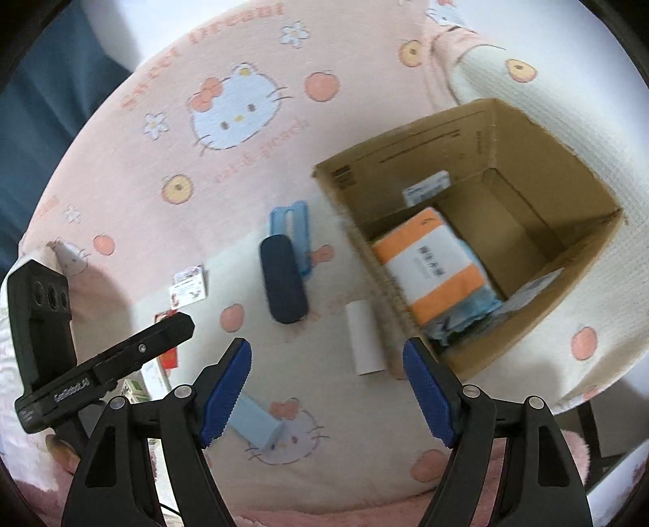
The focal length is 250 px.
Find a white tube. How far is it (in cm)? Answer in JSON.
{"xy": [361, 322], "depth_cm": 31.5}
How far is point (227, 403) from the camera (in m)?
0.078
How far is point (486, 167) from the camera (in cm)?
30.4
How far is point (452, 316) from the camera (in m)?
0.247
